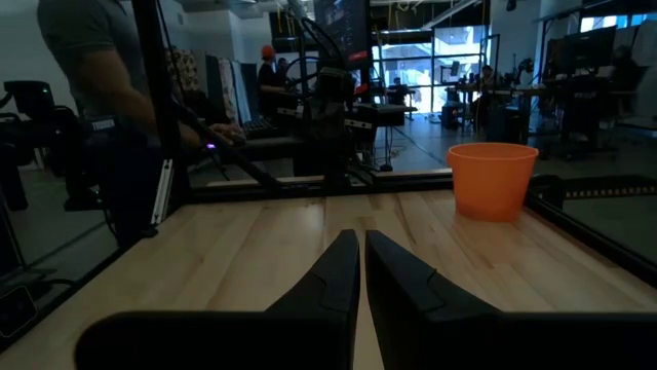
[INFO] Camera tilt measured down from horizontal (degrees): 18
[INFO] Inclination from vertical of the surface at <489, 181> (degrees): 7
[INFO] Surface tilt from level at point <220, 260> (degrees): 0
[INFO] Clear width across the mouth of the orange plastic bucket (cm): 12.7
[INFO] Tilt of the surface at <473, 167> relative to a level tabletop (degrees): 82
